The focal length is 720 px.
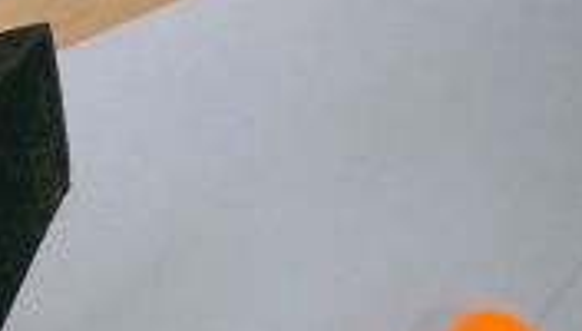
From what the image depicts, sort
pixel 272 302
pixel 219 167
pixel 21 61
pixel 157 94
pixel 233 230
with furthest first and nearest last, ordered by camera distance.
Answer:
pixel 157 94, pixel 219 167, pixel 233 230, pixel 272 302, pixel 21 61

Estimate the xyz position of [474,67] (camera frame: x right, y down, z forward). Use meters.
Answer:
(0.124, -0.066, 0.481)

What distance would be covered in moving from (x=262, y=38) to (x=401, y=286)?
7.87 inches

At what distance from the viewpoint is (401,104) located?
17.44 inches

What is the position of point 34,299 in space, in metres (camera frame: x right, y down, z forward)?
(-0.112, 0.058, 0.317)

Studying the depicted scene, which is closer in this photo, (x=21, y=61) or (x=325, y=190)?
(x=21, y=61)

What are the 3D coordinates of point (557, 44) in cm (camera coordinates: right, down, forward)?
(19.3, -8.8, 51.6)

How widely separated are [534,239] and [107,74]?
0.260 m

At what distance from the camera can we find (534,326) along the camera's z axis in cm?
34.4

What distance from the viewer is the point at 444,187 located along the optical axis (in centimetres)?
39.9

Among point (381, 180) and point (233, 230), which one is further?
point (381, 180)

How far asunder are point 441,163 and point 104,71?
0.206 meters

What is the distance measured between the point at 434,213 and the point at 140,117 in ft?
0.559

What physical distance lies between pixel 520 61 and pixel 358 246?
21.6 cm

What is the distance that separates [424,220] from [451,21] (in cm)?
19.7

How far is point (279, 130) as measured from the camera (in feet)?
1.347

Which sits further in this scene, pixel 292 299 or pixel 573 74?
pixel 573 74

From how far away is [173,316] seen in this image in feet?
1.055

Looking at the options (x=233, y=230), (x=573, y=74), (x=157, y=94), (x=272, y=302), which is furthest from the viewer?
(x=573, y=74)

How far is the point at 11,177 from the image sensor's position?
88 millimetres

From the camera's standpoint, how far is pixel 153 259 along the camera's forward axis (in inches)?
13.38

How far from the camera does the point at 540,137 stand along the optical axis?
0.442m

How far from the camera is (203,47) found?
45.5cm
